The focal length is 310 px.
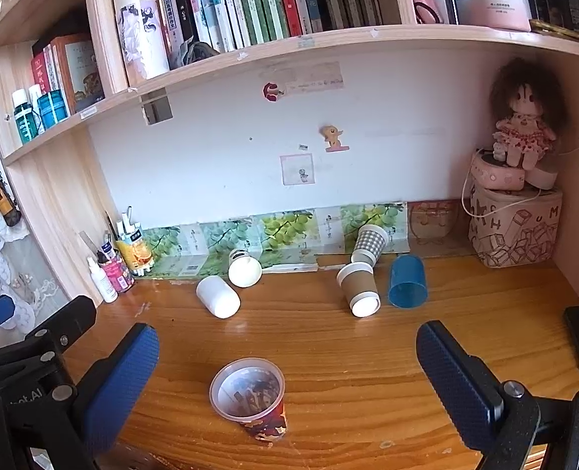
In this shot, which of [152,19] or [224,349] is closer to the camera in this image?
[152,19]

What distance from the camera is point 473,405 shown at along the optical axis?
66 mm

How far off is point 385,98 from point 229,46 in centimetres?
32.7

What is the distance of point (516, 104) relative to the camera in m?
0.442

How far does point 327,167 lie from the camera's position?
0.667 metres

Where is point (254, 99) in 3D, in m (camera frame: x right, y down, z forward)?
(-0.074, -0.290, 0.613)

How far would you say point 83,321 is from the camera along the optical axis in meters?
0.134

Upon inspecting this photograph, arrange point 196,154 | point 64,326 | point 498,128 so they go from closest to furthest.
point 64,326 → point 498,128 → point 196,154

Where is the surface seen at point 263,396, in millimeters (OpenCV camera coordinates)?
(-36, 225, 389)

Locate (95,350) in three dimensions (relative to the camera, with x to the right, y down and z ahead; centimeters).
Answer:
(-43.6, 26.0, 56.3)

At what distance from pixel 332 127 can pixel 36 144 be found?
59.1 centimetres

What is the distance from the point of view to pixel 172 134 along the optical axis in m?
0.680

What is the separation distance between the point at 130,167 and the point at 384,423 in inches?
31.95

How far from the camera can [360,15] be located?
0.368 metres

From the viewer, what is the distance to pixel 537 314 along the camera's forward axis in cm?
41.7

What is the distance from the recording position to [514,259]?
0.533m

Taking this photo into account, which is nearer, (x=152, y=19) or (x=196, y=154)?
(x=152, y=19)

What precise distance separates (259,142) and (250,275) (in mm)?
295

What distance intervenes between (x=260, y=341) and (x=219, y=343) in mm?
80

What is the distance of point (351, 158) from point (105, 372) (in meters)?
0.636

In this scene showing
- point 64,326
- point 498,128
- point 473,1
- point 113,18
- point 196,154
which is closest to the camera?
point 64,326

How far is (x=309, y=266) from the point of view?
704 millimetres

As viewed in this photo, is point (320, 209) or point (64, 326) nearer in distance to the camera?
point (64, 326)
